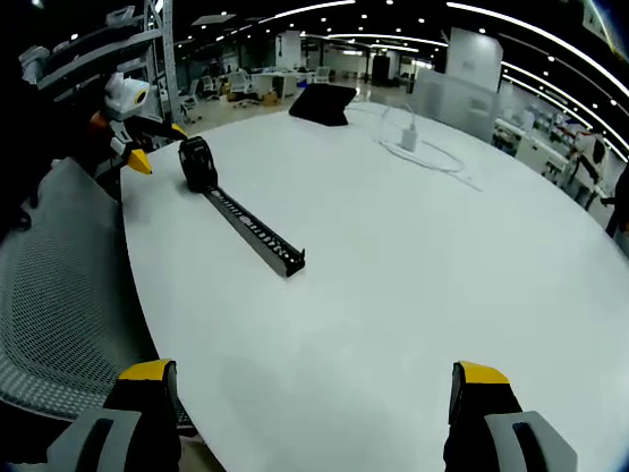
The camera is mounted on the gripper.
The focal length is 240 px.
1. Determine whether the spot at pixel 147,380 is positioned at a distance of less than 16 centimetres from the camera. Write 1 for yes and 0 for no.
1
2. From the camera, how far is the spot at pixel 296,76?
386.1 centimetres
3. Where along the depth axis is the spot at pixel 118,334, counting from the camera?
16.5 centimetres
